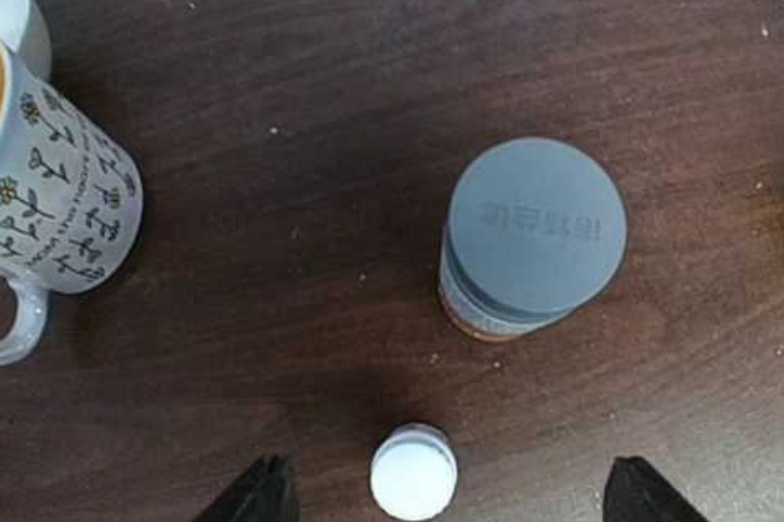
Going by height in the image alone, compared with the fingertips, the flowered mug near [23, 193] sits higher.
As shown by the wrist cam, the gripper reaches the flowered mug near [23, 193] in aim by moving up.
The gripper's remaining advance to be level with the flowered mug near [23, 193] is 8.5 centimeters.
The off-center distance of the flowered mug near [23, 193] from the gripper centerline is 15.9 centimeters left.
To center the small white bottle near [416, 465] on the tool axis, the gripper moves 1.2 centimeters left and 6.8 centimeters down.
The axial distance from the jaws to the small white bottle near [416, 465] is 5.9 centimeters.
